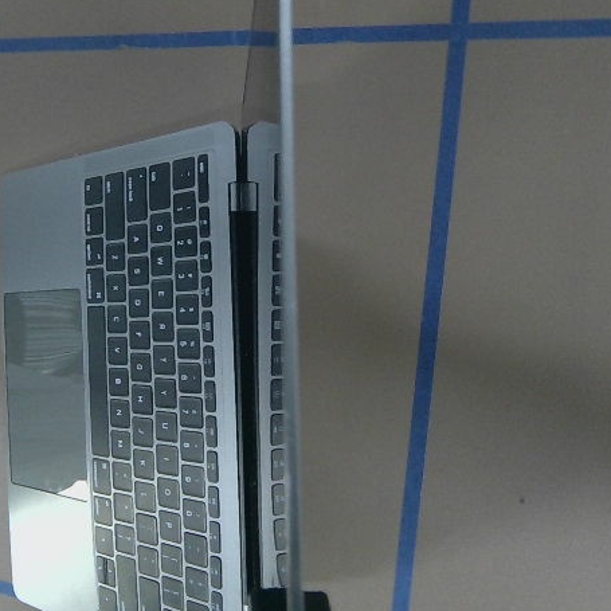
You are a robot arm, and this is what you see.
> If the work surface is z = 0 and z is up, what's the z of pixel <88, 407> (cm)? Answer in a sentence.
Its height is 1.5 centimeters.
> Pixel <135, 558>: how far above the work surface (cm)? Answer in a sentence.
It's 2.7 centimeters up.
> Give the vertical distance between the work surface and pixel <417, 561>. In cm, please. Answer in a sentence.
Its height is 0.0 centimeters.
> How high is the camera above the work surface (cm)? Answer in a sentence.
The camera is at 38.5 centimeters.
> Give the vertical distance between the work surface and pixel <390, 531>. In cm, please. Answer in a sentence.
Its height is 0.0 centimeters.
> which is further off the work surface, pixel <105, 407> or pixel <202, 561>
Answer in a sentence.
It's pixel <202, 561>.
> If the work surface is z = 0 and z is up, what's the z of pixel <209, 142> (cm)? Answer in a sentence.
It's 3.3 centimeters up.
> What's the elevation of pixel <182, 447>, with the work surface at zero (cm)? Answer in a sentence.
Its height is 3.5 centimeters.
